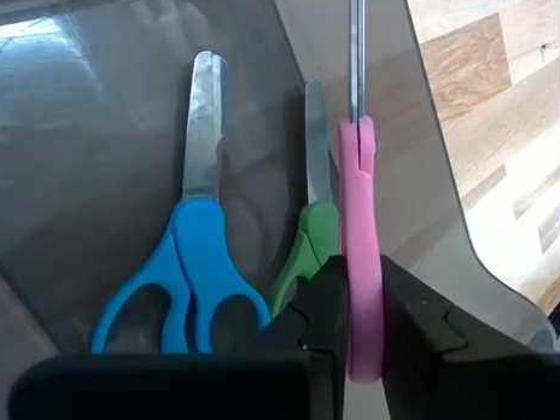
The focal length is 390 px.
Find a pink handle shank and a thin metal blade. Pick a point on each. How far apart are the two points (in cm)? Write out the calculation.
Pink handle shank: at (356, 155), depth ≈ 10.6 cm
Thin metal blade: at (209, 71), depth ≈ 13.5 cm
Difference in the image plane ≈ 5.9 cm
Depth difference = 13.5 − 10.6 = 2.9 cm
Total distance = √(difference in the image plane² + depth difference²) = √(5.9² + 2.9²) = 6.6 cm
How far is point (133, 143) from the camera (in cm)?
12.7
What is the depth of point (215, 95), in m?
0.136
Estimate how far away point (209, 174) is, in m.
0.134
